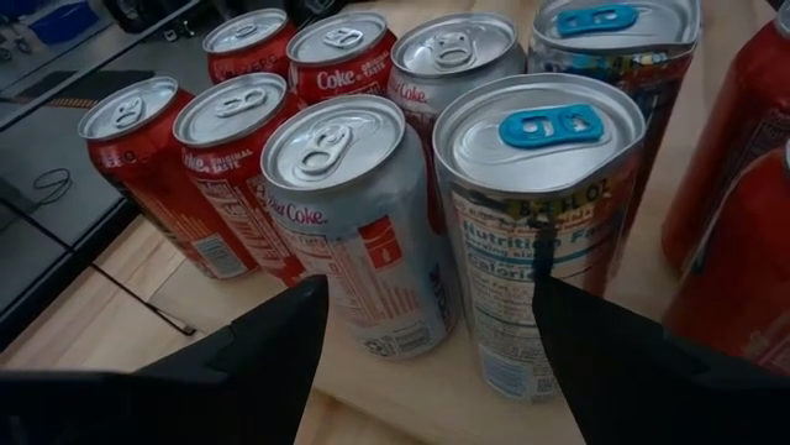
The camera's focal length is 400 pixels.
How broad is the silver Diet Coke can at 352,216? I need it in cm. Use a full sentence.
To grasp the silver Diet Coke can at 352,216, the gripper must open about 5.8 centimetres.
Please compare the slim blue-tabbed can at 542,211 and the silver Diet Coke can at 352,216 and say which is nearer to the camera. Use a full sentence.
From the camera's viewpoint, the closer of the slim blue-tabbed can at 542,211 and the silver Diet Coke can at 352,216 is the slim blue-tabbed can.
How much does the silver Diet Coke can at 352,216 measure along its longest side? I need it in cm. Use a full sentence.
Tip to tip, the silver Diet Coke can at 352,216 measures about 13.0 centimetres.
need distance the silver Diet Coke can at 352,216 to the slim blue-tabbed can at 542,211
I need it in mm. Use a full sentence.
The vector from the silver Diet Coke can at 352,216 to the slim blue-tabbed can at 542,211 has a length of 63 millimetres.
